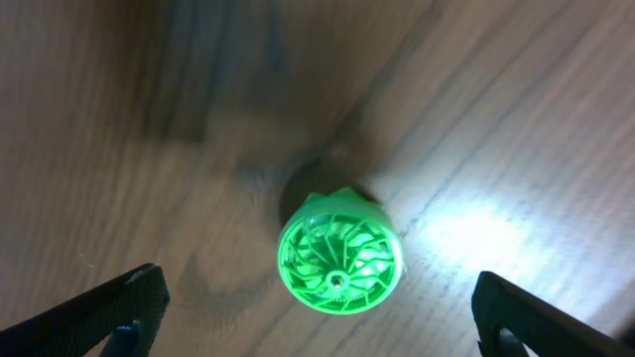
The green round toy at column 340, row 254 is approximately 4.8 cm in width.
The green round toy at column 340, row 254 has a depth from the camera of 12.4 cm.
